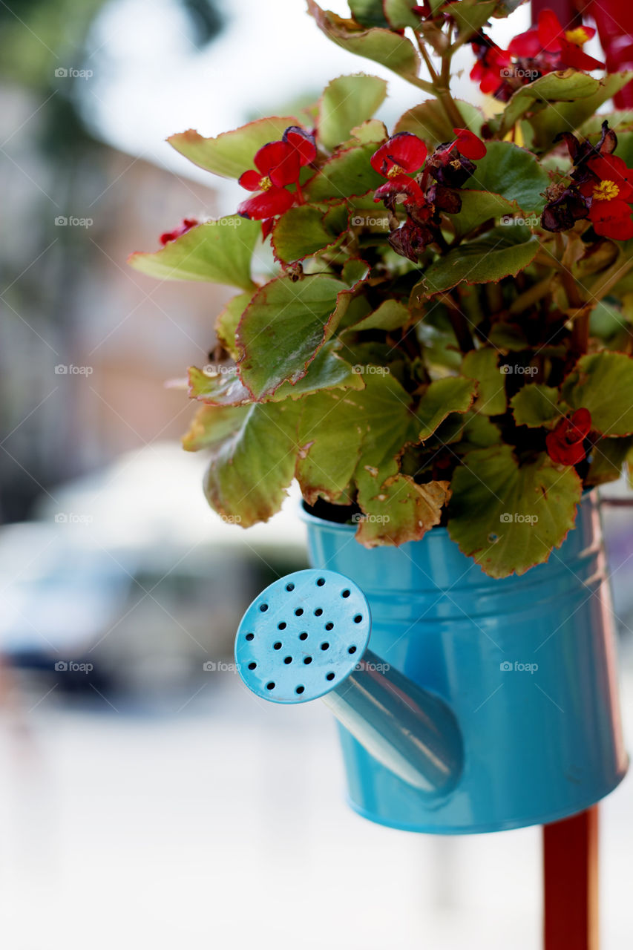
Prompt: What's the minimum gripper opening that fits around the blue watering can near (450, 677)? Roughly is fine.
Response: 0.16m

Prompt: If you measured the red begonia flower near (555, 41) with a tape, what would you get along its longest side? Roughly is fine.
Response: 0.04m

Prompt: How long is the metal watering can rim in reality? Roughly is fine.
Response: 0.14m

